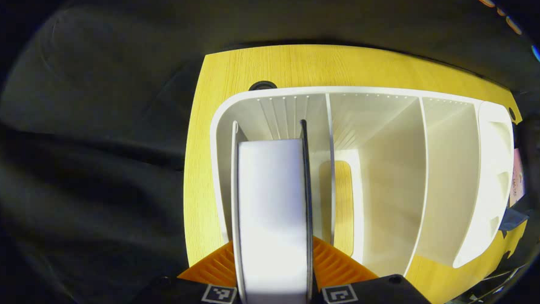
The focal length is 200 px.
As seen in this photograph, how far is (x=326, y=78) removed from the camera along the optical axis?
1.052ft

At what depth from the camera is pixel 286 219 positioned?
3.82 inches

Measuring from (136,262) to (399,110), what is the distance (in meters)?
0.76

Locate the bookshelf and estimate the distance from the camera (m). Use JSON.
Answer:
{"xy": [405, 178], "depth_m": 0.155}

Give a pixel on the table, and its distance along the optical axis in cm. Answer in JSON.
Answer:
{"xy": [290, 67], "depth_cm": 32.9}

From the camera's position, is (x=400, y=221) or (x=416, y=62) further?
(x=416, y=62)

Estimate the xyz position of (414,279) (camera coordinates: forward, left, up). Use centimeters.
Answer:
(21.2, -27.3, -27.5)

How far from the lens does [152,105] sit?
14.25 inches

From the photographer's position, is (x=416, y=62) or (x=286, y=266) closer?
(x=286, y=266)

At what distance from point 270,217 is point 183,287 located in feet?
0.21

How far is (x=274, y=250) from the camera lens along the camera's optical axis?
91 millimetres

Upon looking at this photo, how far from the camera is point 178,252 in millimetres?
592

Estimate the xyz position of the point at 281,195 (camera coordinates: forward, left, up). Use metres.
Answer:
(0.102, -0.006, -0.026)

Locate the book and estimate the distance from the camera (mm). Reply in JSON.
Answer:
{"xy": [273, 239], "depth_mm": 94}

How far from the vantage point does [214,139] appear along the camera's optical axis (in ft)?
0.43

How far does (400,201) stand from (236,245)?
0.17 m

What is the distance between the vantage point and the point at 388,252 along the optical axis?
0.555ft

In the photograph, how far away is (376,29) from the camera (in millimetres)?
241

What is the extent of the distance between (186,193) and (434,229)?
0.38 meters

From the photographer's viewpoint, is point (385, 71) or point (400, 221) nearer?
point (400, 221)
